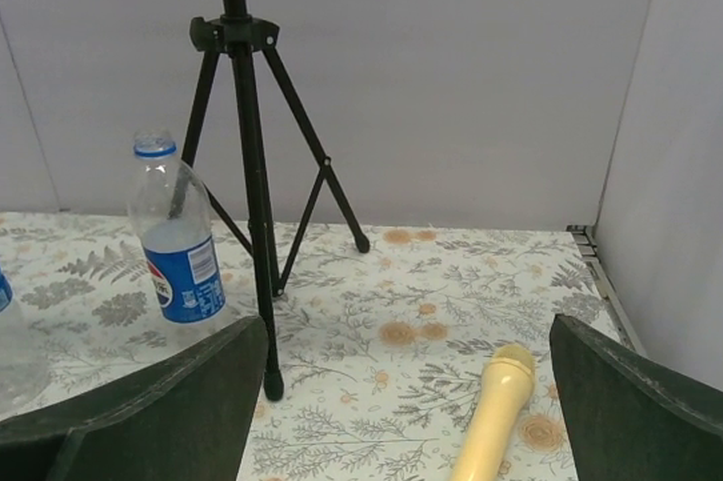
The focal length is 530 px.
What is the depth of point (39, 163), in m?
0.729
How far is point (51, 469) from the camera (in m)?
0.062
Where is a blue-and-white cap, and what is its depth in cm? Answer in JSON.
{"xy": [152, 144], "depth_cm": 39.7}
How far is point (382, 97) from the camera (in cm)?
68.5
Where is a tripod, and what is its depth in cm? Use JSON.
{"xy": [235, 35], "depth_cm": 41.9}
